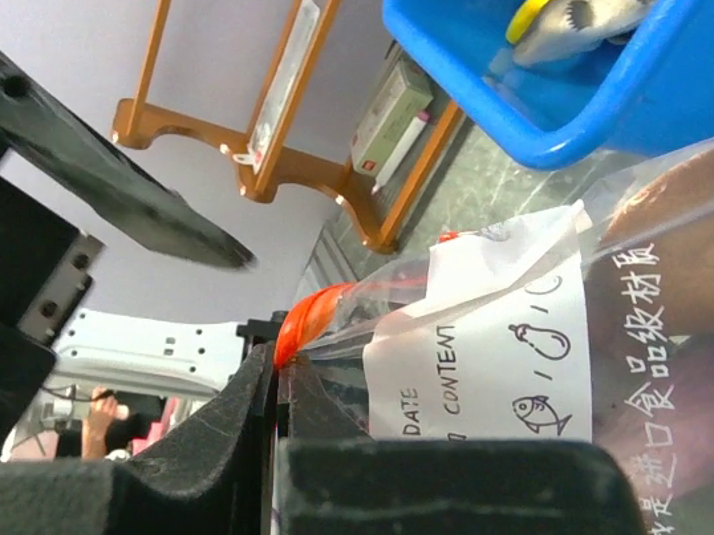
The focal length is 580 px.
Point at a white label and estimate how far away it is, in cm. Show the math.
Location: (474, 355)
Endpoints: (375, 333), (585, 323)
Span in pixels = √((585 − 375)² + (333 − 323)²) = 210 px
True span ≈ 4.6 cm
Depth = focal length × true span ÷ span in pixels = 580 × 4.6 ÷ 210 = 12.7 cm
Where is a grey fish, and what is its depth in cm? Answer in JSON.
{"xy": [600, 8], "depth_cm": 35.2}
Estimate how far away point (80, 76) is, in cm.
66.7
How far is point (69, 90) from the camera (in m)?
0.673
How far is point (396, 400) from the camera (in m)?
0.132
